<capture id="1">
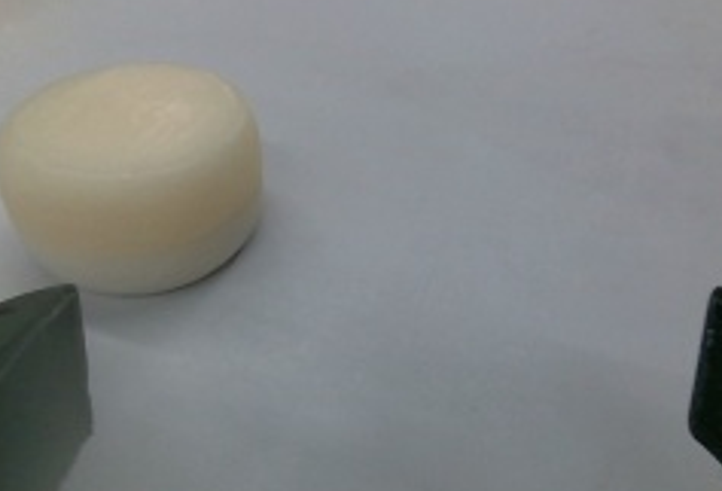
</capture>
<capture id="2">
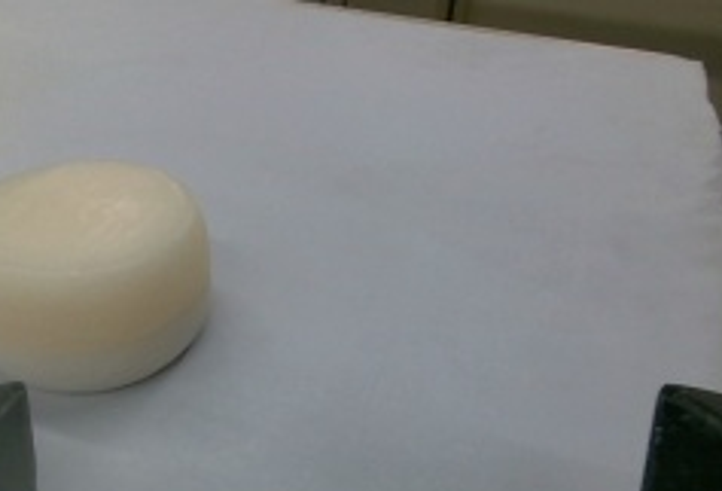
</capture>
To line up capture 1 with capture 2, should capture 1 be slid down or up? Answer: down
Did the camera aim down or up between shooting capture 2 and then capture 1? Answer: down
